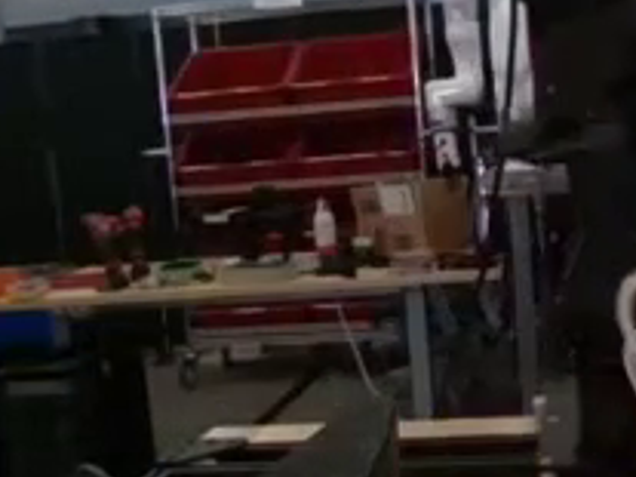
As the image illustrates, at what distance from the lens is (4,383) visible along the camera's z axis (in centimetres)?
287.4

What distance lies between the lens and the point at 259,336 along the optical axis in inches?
158.91

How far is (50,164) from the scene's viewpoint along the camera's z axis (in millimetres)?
4477

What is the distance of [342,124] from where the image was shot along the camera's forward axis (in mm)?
4075

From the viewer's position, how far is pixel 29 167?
14.753ft

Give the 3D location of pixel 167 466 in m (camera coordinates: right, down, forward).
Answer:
(-0.125, 0.194, 0.866)

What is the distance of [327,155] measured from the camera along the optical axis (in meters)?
4.077

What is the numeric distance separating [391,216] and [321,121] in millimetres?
1442

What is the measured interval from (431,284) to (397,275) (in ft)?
0.319

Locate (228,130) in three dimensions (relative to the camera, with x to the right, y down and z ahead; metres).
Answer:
(-0.346, -0.433, 4.153)

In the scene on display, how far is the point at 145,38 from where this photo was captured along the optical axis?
4.478 meters

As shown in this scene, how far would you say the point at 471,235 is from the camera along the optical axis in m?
2.664

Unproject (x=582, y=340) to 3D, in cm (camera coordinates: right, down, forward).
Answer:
(18.8, 7.2, 68.9)

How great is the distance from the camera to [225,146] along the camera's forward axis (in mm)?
4150
